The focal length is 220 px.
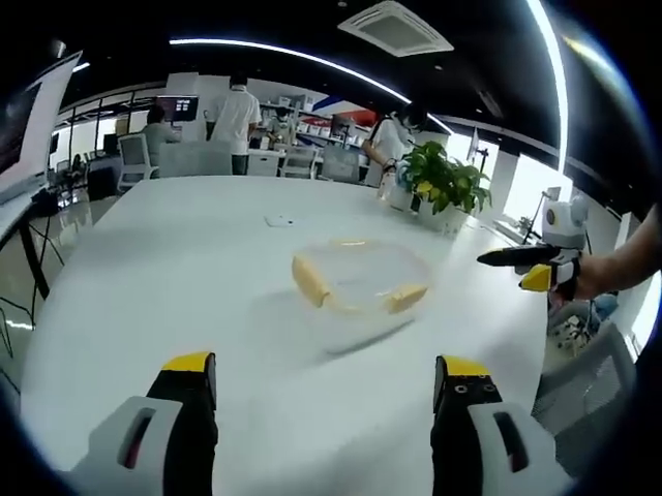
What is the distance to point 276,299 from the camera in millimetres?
273

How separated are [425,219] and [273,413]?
2.726 ft

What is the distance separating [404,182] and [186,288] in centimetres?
89.6

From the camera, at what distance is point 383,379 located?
195 millimetres

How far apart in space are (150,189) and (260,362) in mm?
774

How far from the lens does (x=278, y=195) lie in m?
0.714

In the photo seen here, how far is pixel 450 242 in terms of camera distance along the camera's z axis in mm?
697

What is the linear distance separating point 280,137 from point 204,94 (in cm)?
203.5

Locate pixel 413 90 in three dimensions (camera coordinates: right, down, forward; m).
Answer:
(1.788, -3.495, 3.399)

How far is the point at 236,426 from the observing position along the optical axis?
0.123 meters

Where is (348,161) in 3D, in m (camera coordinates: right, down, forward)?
(0.236, -1.144, 2.495)

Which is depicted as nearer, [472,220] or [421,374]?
[421,374]

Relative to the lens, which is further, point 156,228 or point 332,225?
point 332,225

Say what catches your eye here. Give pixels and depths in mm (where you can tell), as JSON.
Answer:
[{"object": "clear plastic food container", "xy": [360, 281]}, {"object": "white table", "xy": [186, 258], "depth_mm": 298}, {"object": "potted green plant", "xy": [447, 181], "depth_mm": 658}]

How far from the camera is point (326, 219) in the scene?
0.586m

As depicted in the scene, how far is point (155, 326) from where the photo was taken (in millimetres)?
177

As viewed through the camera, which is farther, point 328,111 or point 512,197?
point 328,111

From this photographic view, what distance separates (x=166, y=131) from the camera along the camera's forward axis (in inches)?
59.17
